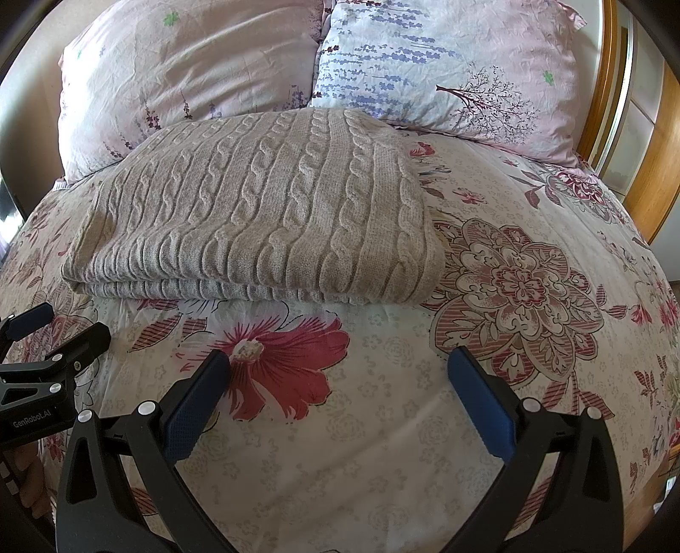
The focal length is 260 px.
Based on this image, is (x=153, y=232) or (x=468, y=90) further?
(x=468, y=90)

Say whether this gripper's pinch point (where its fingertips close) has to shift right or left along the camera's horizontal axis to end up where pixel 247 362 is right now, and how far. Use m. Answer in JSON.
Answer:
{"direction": "left", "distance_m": 0.044}

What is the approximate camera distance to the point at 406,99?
245mm

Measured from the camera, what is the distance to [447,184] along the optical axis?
0.21 meters

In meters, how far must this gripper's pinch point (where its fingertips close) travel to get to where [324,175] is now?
0.09

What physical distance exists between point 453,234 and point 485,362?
9.0 cm

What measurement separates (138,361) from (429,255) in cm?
15.7

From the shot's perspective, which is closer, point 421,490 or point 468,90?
point 421,490

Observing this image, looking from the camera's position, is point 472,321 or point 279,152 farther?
point 279,152

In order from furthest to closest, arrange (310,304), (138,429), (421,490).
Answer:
(310,304) → (421,490) → (138,429)

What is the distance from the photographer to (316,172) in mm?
135

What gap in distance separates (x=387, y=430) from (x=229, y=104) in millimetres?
368

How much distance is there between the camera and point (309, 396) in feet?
0.34

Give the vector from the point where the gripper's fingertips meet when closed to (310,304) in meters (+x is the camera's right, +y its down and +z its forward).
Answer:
(-0.016, -0.022, 0.003)

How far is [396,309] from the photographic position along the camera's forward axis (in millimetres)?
128

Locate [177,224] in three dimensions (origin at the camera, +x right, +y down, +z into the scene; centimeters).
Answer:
(-8.7, -2.7, 12.0)

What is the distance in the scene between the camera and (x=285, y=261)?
104mm

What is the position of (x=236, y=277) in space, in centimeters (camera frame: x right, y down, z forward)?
(-4.4, 0.1, 10.8)

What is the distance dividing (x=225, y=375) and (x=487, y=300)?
14.0 centimetres

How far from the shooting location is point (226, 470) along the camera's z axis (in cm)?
7.9

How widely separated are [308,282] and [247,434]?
0.07 m

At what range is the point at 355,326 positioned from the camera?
0.404ft

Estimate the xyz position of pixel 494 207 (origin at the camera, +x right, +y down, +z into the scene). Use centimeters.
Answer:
(13.1, -5.8, 19.0)

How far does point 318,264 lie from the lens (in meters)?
0.10

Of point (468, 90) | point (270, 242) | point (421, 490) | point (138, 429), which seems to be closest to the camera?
point (138, 429)

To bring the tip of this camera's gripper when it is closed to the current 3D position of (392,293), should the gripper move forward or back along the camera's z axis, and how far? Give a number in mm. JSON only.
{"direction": "back", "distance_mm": 22}

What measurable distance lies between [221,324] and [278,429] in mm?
61
